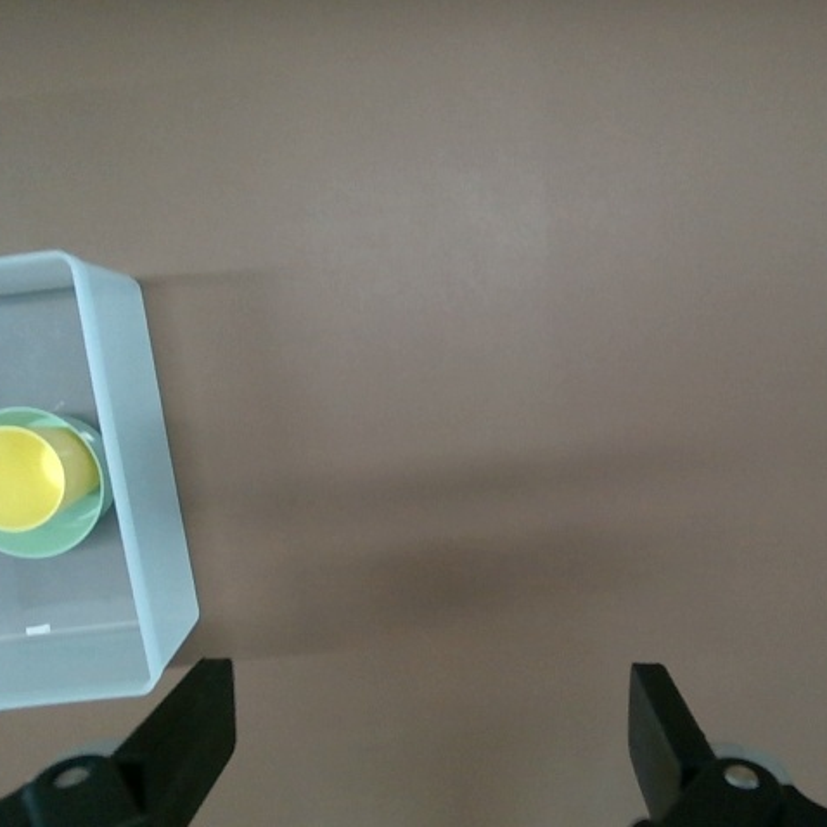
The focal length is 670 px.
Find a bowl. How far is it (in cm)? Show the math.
Position in the image: (44, 544)
Edges: (13, 406), (45, 557)
Size in the image = √((45 − 13)² + (557 − 406)²) = 154 px
Physical size ≈ 11.8 cm
Depth = focal length × physical size ÷ size in the image = 670 × 11.8 ÷ 154 = 51.3 cm
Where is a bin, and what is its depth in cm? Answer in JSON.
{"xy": [135, 447], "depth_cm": 50.4}
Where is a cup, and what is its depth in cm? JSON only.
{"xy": [9, 478], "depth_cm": 47.3}
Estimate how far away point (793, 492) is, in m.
0.578
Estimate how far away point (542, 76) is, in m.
0.518
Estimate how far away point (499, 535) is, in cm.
58.5
